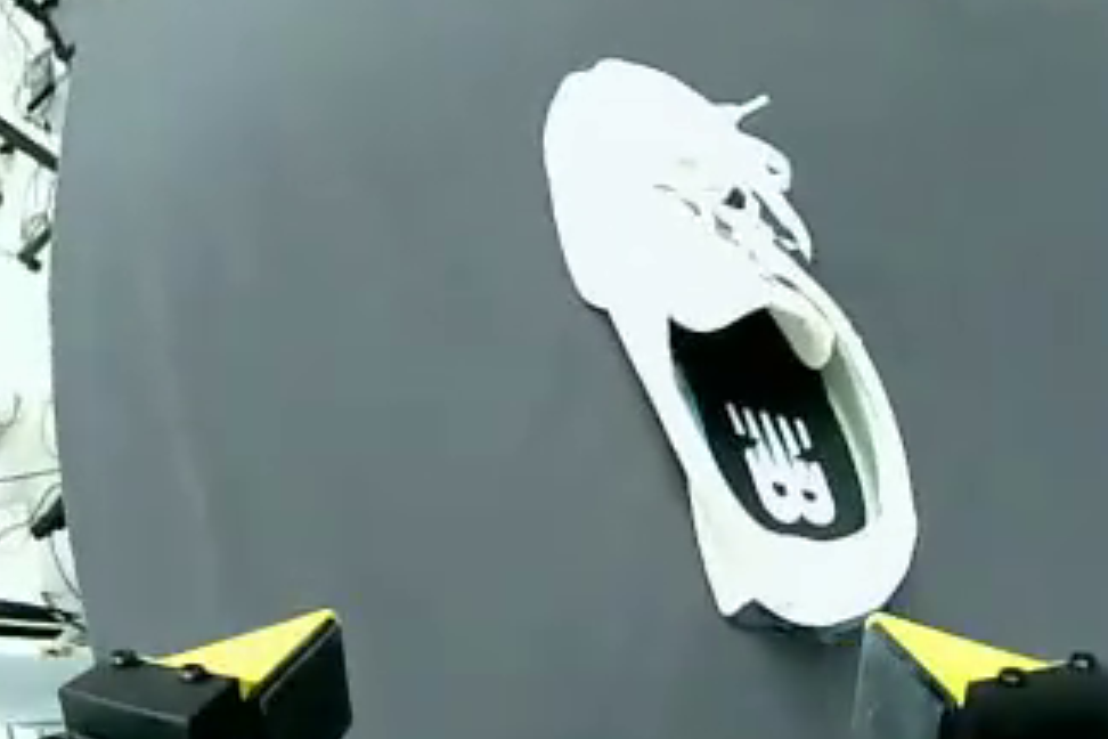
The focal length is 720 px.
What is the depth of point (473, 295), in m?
0.381
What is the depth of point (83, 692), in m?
0.064
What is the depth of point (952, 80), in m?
0.362
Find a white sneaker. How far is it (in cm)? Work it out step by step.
Position in the image: (685, 244)
Edge pixels: (642, 378), (828, 300)
Span in pixels = sqrt((828 - 642)**2 + (378 - 300)**2) = 202 px
True span ~ 7.3 cm
Depth = focal length * true span / span in pixels = 720 * 7.3 / 202 = 26.0 cm
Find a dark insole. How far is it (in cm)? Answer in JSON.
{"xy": [777, 439], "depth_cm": 29.0}
